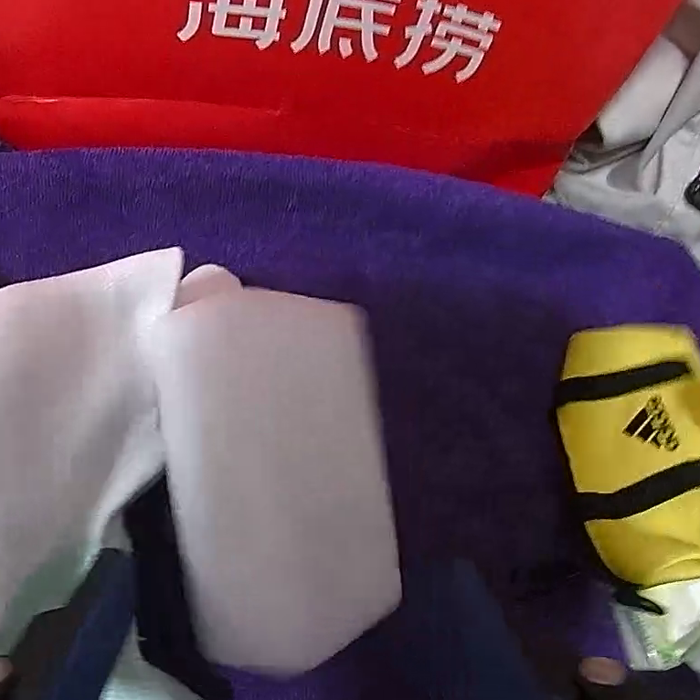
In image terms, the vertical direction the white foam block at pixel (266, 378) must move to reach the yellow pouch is down.
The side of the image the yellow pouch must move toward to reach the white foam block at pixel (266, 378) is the left.
